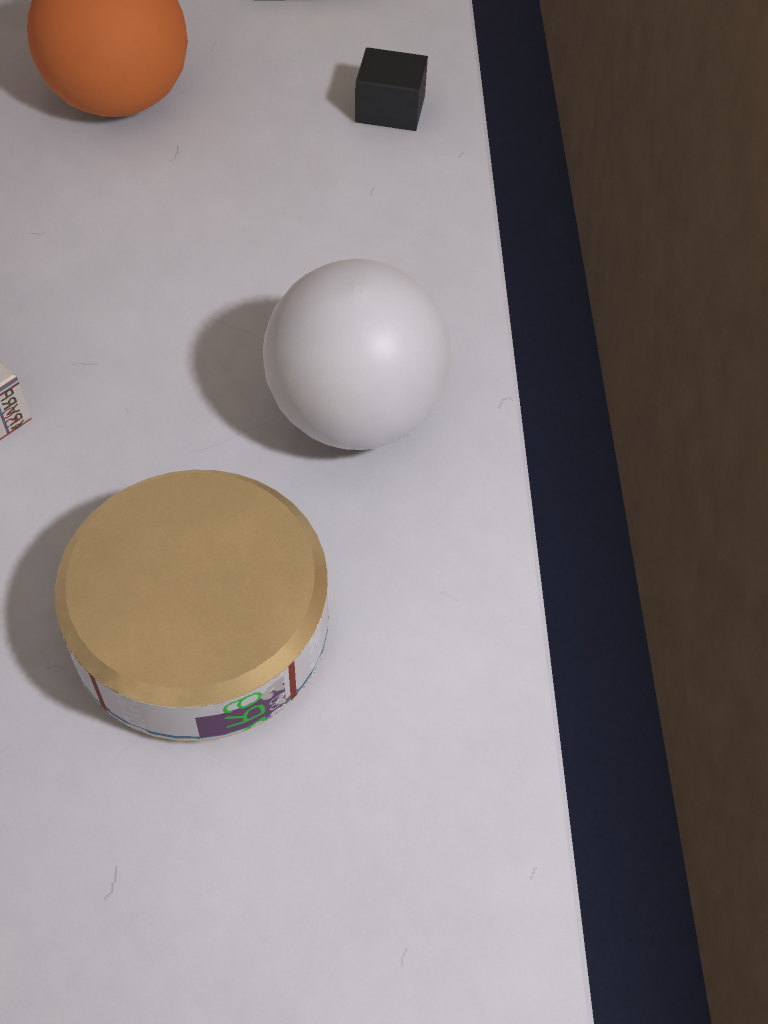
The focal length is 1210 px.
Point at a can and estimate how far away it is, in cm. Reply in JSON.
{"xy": [194, 604], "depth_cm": 37.1}
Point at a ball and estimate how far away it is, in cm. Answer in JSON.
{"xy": [357, 354], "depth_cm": 39.6}
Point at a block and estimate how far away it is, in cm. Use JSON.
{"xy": [390, 89], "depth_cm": 52.7}
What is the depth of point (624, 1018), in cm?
112.0
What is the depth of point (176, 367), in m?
0.47
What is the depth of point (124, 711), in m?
0.37
